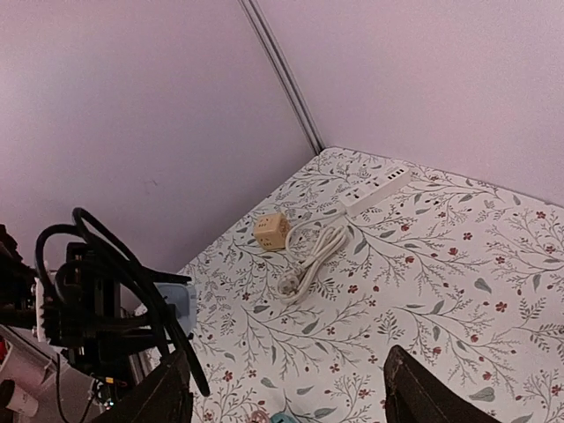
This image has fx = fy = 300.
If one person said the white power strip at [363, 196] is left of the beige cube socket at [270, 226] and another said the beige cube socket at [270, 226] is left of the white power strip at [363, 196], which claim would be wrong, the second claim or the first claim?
the first claim
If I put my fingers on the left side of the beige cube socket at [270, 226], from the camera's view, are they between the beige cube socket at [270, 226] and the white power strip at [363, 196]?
no
